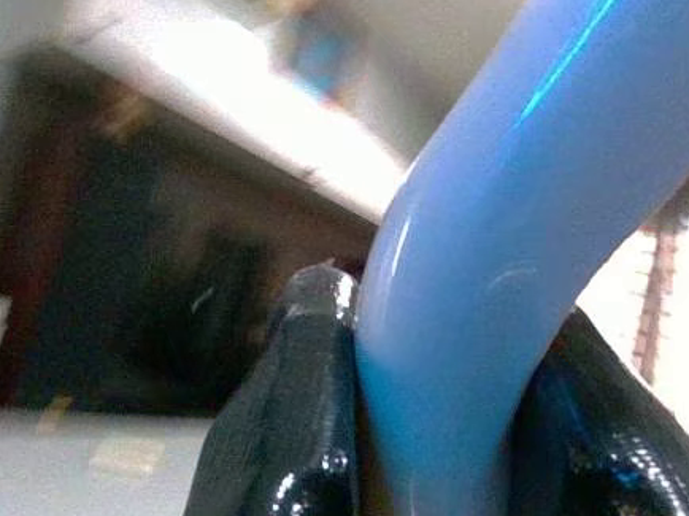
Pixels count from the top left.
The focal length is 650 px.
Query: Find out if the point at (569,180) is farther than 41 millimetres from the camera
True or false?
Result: true
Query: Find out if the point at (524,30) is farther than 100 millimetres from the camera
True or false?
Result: false
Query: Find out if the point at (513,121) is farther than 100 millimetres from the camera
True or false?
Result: false
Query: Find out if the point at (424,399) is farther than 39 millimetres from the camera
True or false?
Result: true
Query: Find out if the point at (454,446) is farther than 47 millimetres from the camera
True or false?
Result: true
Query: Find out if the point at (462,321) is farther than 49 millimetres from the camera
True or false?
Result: true
